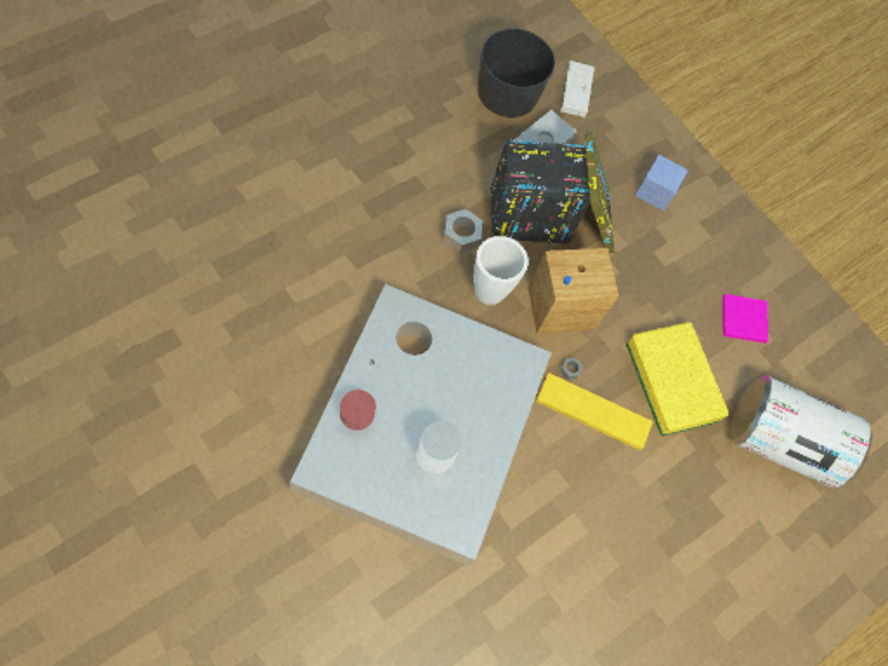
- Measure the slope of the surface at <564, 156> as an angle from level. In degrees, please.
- 0°
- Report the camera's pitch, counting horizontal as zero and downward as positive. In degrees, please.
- 65°
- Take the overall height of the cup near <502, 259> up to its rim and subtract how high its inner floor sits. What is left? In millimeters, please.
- 68 millimetres
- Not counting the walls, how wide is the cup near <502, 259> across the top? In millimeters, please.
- 44 millimetres
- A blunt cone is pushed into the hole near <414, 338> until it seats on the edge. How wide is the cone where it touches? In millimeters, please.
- 36 millimetres
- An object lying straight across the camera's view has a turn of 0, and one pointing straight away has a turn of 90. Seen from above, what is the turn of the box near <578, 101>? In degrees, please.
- 79°
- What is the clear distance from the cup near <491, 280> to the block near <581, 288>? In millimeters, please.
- 16 millimetres
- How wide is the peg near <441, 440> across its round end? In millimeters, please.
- 35 millimetres
